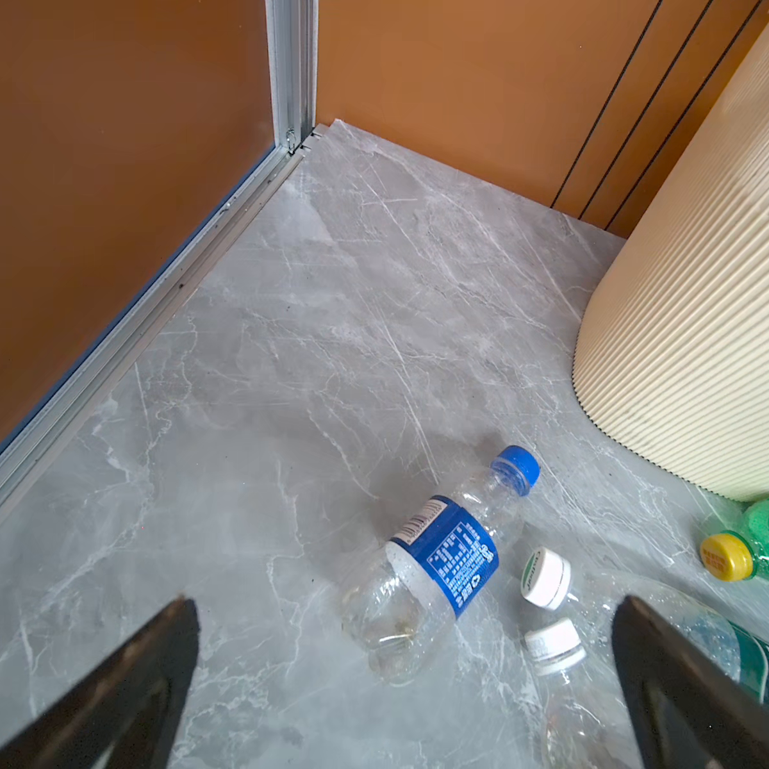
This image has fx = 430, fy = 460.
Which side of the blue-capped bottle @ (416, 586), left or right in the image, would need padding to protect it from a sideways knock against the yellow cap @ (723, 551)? Right.
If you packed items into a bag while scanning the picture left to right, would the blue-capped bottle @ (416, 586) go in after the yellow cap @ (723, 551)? No.
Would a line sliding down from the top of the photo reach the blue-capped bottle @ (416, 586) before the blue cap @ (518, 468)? No.
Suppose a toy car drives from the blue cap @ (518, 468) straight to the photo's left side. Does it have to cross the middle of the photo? Yes.
